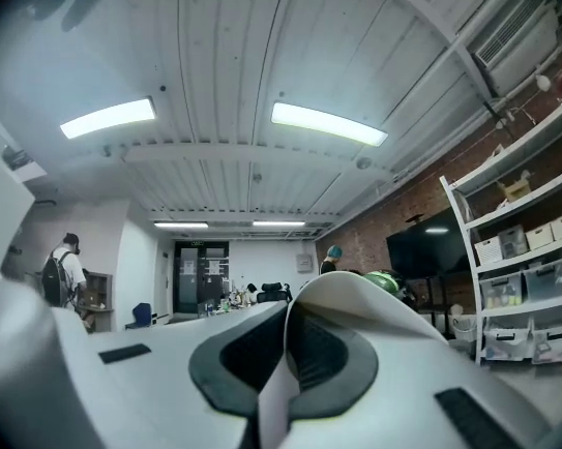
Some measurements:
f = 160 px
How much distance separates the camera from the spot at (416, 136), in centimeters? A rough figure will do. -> It's roughly 157 cm from the lens.
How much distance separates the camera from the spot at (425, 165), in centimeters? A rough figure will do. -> It's roughly 168 cm from the lens.
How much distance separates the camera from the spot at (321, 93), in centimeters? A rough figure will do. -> It's roughly 125 cm from the lens.
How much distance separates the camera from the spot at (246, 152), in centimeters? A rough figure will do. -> It's roughly 182 cm from the lens.
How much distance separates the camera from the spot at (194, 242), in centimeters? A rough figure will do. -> It's roughly 462 cm from the lens.
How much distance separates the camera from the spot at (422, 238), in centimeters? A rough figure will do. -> It's roughly 155 cm from the lens.
